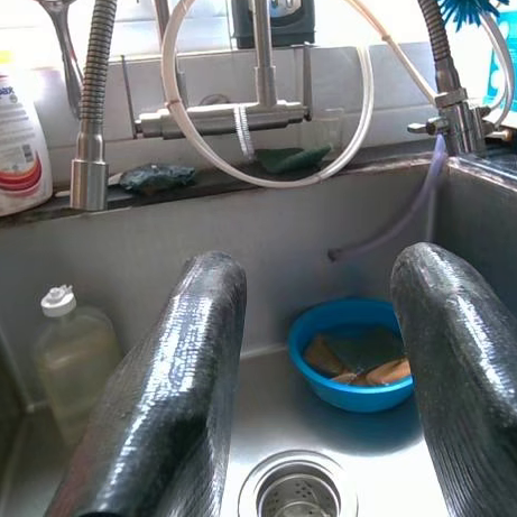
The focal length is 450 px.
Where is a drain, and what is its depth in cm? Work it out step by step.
Position in the image: (293, 483)
Opposite edges: (245, 483), (350, 483)
Apparent size = 350 - 245 = 105 px
True size ≈ 9.5 cm
Depth = focal length * true size / apparent size = 450 * 9.5 / 105 = 40.7 cm
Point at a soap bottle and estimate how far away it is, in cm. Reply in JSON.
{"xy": [76, 351], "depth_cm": 41.4}
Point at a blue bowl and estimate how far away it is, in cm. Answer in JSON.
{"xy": [338, 314], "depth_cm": 54.1}
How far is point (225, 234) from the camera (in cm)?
48.1
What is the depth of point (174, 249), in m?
0.469
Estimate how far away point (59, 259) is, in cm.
43.8
